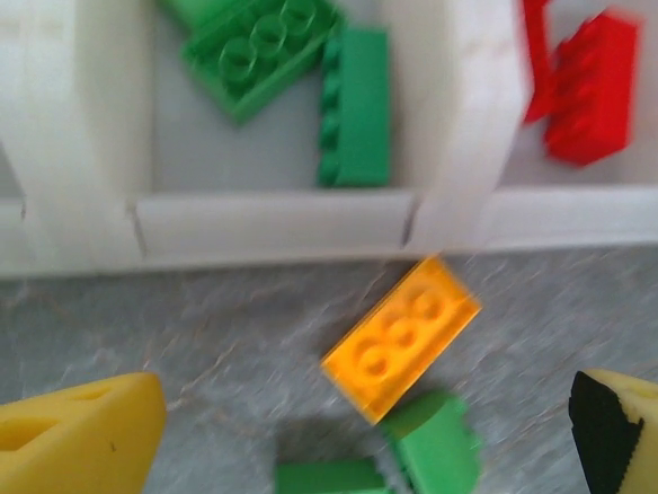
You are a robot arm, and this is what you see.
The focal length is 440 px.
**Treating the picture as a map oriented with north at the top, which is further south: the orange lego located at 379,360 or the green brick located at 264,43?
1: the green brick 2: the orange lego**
2

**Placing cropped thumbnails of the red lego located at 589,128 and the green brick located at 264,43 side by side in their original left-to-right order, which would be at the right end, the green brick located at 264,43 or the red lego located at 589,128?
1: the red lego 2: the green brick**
1

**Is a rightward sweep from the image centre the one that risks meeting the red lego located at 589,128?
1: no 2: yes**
2

